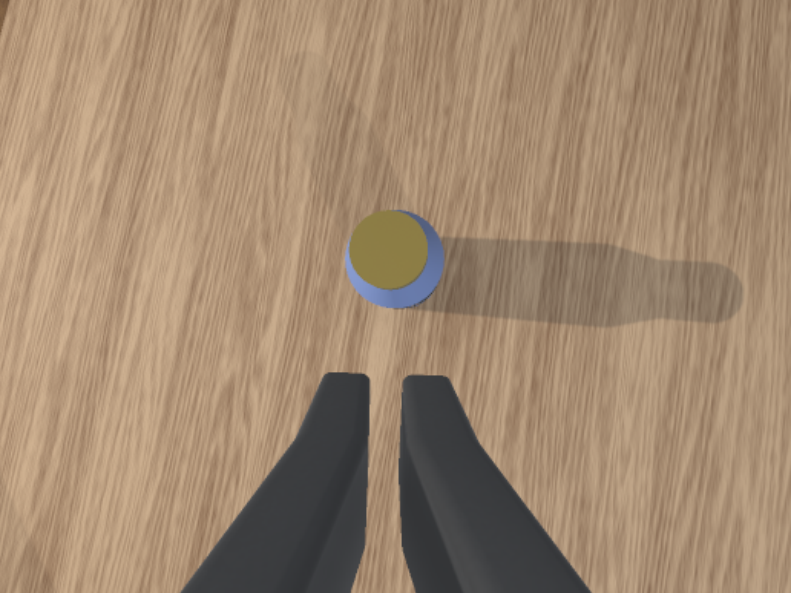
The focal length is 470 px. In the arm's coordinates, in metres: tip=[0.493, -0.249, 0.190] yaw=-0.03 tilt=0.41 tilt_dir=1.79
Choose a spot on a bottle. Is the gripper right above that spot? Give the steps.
Bottle: at (394, 259)
Going straight down, the gripper lands at: (414, 345)
Error right in the image ≈ -0.005 m
Error up in the image ≈ 0.039 m
Image right, in the arm's axes = (cos(yaw), sin(yaw)) = (cos(-0.03), sin(-0.03)) = (1.000, -0.030)
Image up, in the arm's axes = (-sin(yaw), cos(yaw)) = (0.030, 1.000)
Move = error right × image right + error up × image up = -0.005 × (1.000, -0.030) + 0.039 × (0.030, 1.000) = (-0.004, 0.039) m
Target = tip + move = (0.493, -0.249) + (-0.004, 0.039) = (0.489, -0.210) m
Distance to move = √((-0.004)² + 0.039²) = 0.039 m
Lined up (within 0.02 m)? 0.039 ≥ 0.02, so no
